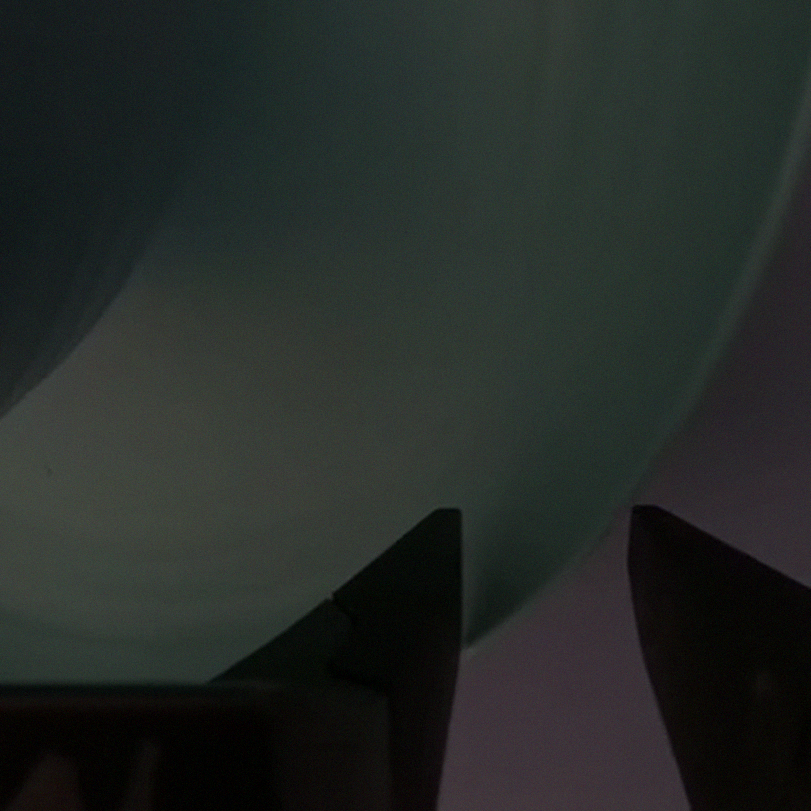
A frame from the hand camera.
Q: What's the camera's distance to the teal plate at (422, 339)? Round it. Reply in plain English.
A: The camera is 12 centimeters from the teal plate at (422, 339).
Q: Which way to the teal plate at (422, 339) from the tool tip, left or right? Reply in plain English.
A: That's left.
